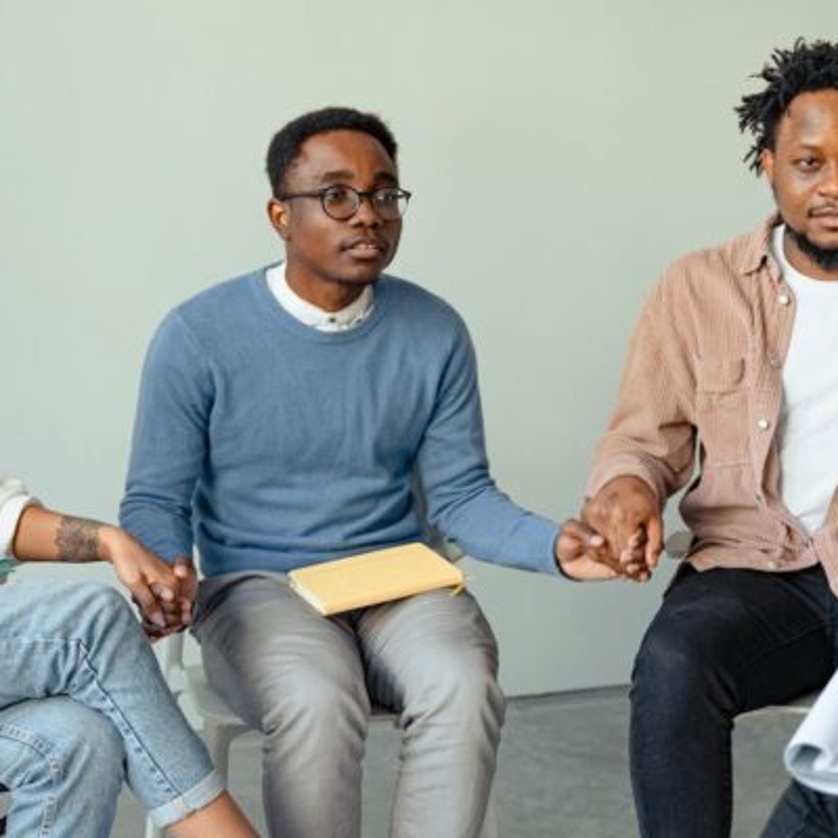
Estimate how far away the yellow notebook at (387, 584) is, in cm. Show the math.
Edge pixels: (297, 595), (452, 562)
Actual size ≈ 23.5 cm
Size in pixels = √((452 - 297)² + (595 - 562)²) = 158 px
Focal length ≈ 1670 px
Distance = focal length · actual size / size in pixels = 1670 · 23.5 / 158 = 248.4 cm
